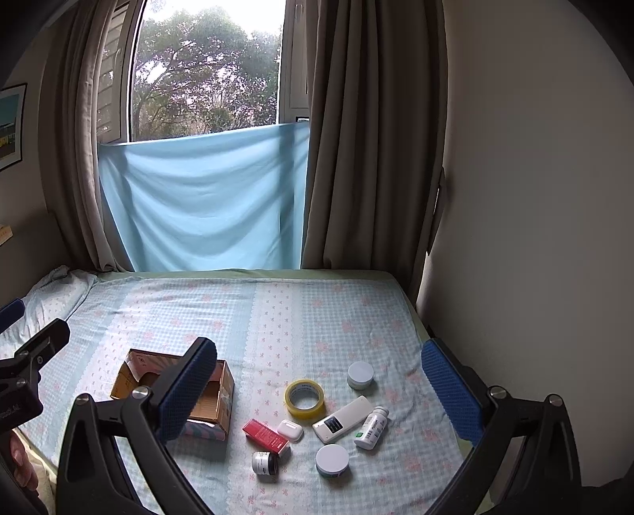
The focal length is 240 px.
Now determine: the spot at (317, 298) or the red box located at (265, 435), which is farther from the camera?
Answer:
The spot at (317, 298)
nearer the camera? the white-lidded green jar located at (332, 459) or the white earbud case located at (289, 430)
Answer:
The white-lidded green jar
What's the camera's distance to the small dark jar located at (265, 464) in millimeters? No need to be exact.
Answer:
359 mm
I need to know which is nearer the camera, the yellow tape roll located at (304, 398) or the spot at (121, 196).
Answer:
The yellow tape roll located at (304, 398)
